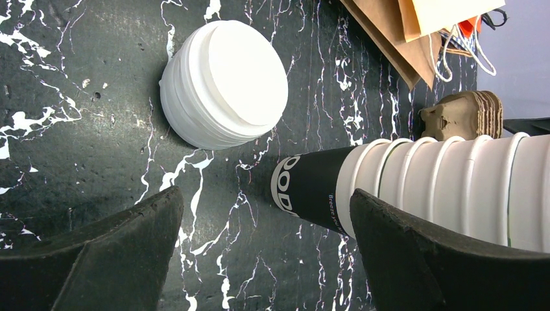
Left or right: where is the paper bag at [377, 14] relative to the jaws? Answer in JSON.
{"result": "right"}
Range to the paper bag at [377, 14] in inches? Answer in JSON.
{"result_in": 13.5}
